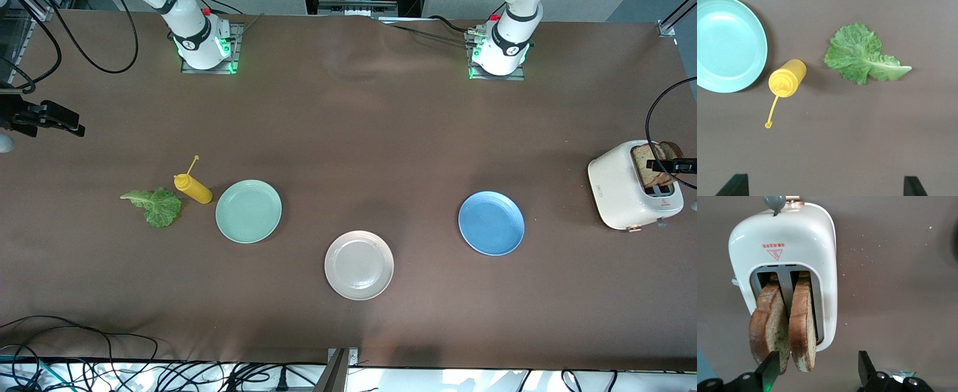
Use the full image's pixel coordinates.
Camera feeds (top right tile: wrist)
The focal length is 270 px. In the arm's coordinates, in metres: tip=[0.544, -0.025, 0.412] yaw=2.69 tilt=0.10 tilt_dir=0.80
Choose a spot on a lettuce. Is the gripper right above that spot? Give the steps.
Lettuce: pixel (861, 55)
Where the gripper would land: (844, 73)
Error right in the image: about 0.035 m
Error up in the image: about 0.039 m
Image right, in the arm's axes = (cos(yaw), sin(yaw)) = (cos(2.69), sin(2.69)) = (-0.900, 0.436)
Image up, in the arm's axes = (-sin(yaw), cos(yaw)) = (-0.436, -0.900)
Move = error right * image right + error up * image up = 0.035 * (-0.900, 0.436) + 0.039 * (-0.436, -0.900) = (-0.049, -0.020) m
Target = tip + move = (0.544, -0.025) + (-0.049, -0.020) = (0.495, -0.045) m
Length of the move = sqrt((-0.049)^2 + (-0.020)^2) = 0.053 m
Lined up (within 0.02 m)? 0.053 >= 0.02, so no
